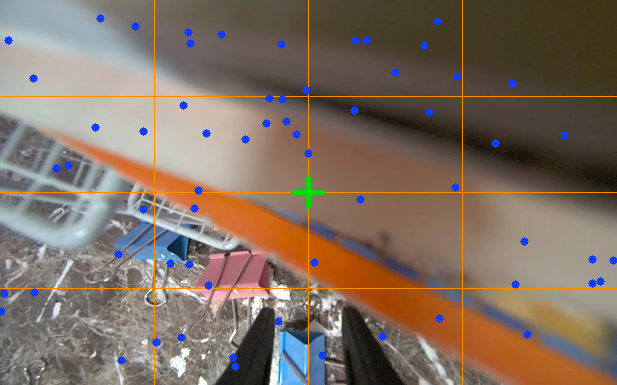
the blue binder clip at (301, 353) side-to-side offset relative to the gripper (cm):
0.4 left
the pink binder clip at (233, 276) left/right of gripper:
left
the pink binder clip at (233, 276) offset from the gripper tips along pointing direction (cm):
5.5
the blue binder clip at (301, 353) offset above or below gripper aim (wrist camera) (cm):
7.5 down
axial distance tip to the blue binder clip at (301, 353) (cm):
2.7
